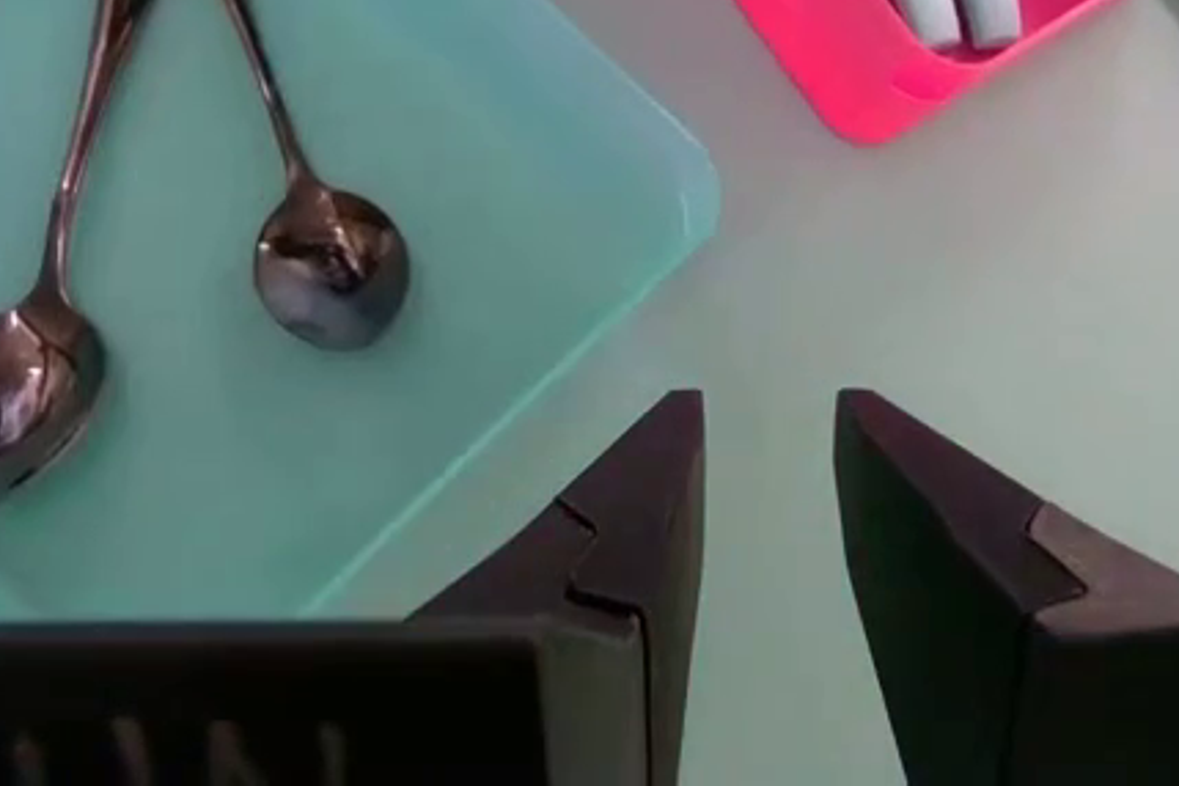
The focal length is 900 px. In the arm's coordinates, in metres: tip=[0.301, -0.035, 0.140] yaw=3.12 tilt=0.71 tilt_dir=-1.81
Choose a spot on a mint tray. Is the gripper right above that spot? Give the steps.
Mint tray: pixel (520, 210)
Spot straight below the gripper: (643, 527)
Gap right in the image ≈ -0.040 m
Gap up in the image ≈ 0.091 m
Image right, in the arm's axes = (cos(yaw), sin(yaw)) = (cos(3.12), sin(3.12)) = (-1.000, 0.022)
Image up, in the arm's axes = (-sin(yaw), cos(yaw)) = (-0.022, -1.000)
Move = gap right · image right + gap up · image up = -0.040 · (-1.000, 0.022) + 0.091 · (-0.022, -1.000) = (0.038, -0.092) m
Target = tip + move = (0.301, -0.035) + (0.038, -0.092) = (0.339, -0.127) m
Distance to move = √(0.038² + (-0.092)²) = 0.100 m
Lined up (within 0.02 m)? 0.100 ≥ 0.02, so no
